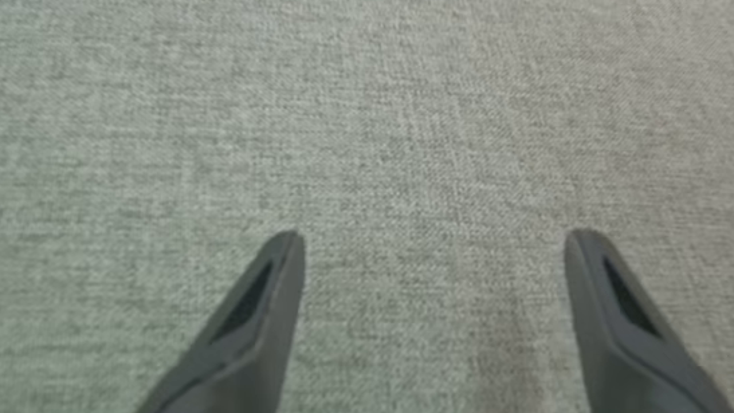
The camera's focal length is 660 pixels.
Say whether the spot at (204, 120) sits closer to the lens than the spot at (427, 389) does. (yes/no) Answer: no
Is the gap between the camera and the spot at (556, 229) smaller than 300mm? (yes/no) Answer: yes
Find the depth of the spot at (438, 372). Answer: approximately 110mm
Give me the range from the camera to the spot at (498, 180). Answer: approximately 135mm
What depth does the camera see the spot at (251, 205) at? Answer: approximately 122mm
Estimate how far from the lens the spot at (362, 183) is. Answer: approximately 129mm
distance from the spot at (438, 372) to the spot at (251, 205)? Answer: approximately 44mm
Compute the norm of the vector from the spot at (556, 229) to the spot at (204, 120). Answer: approximately 73mm
